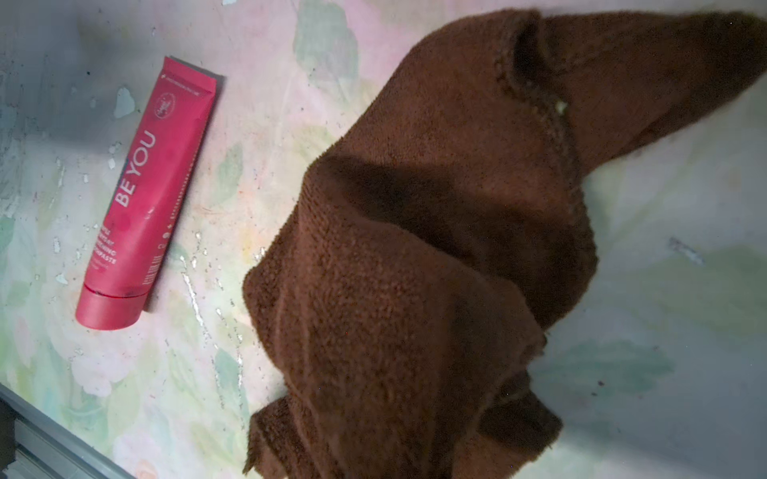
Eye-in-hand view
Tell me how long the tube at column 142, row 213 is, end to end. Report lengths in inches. 6.0 inches.
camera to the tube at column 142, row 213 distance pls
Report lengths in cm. 15.4 centimetres.
